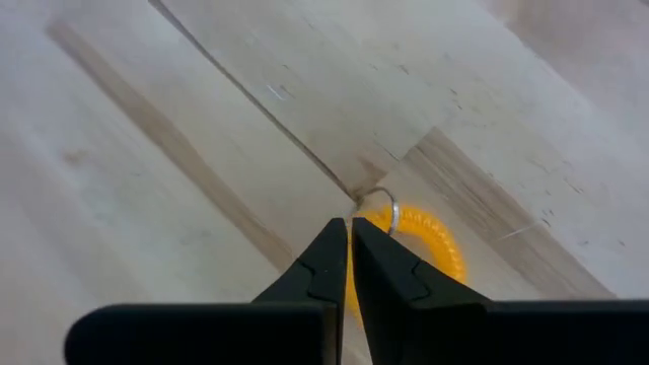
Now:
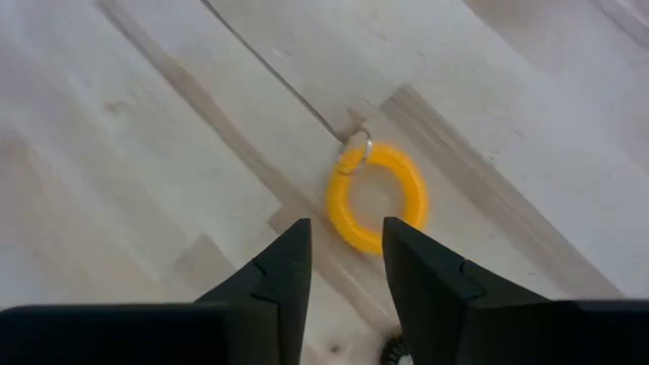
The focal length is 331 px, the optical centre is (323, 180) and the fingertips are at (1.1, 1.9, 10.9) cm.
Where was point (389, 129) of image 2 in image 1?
[415, 184]
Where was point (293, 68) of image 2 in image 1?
[293, 110]
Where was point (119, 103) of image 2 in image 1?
[80, 154]
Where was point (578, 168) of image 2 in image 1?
out of view
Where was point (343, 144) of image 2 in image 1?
[356, 203]
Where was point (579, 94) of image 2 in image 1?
out of view
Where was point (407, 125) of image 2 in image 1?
[437, 180]
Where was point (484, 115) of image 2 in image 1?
[534, 167]
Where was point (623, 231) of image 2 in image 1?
out of view
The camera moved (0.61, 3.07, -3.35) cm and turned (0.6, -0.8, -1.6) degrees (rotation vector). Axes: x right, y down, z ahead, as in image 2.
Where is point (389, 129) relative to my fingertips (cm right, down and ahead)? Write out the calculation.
Same point in image 1: (415, 184)
Lens distortion: small
With the camera's turn undone = (415, 184) rotated by (-0.6, 0.8, 1.6) degrees = (420, 190)
Parallax in y = 190 - 129 = 61 px
Pixels from centre = 190 - 180 = 10 px
Depth = (focal length · move down - pixels from centre · move ahead) / parallax = (331 · 3.07 - 10 · (-3.35)) / 61 = (1016.17 - (-33.5)) / 61 = 1049.67 / 61 = 17.2 cm
Right of the camera = (x - centre x) · depth / focal length = (389 - 323) · 17.2 / 331 = 3.4 cm
Down from the camera = (y - centre y) · depth / focal length = (129 - 180) · 17.2 / 331 = -2.7 cm
Offset = (right, down, depth) - fingertips = (3.4, -2.7, 17.2) - (1.1, 1.9, 10.9) = (2.3, -4.6, 6.3) cm
Would closing now pinch that exact spot? no
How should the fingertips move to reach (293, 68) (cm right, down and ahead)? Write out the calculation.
Same point in image 1: (293, 110)
Lens distortion: small
With the camera's turn undone = (293, 110) rotated by (-0.6, 0.8, 1.6) degrees = (300, 113)
Parallax in y = 113 - 68 = 45 px
Pixels from centre = 113 - 180 = -67 px
Depth = (focal length · move down - pixels from centre · move ahead) / parallax = (331 · 3.07 - (-67) · (-3.35)) / 45 = (1016.17 - 224.45) / 45 = 791.72 / 45 = 17.6 cm
Right of the camera = (x - centre x) · depth / focal length = (293 - 323) · 17.6 / 331 = -1.6 cm
Down from the camera = (y - centre y) · depth / focal length = (68 - 180) · 17.6 / 331 = -6.0 cm
Offset = (right, down, depth) - fingertips = (-1.6, -6.0, 17.6) - (1.1, 1.9, 10.9) = (-2.7, -7.9, 6.7) cm
Would closing now pinch that exact spot? no
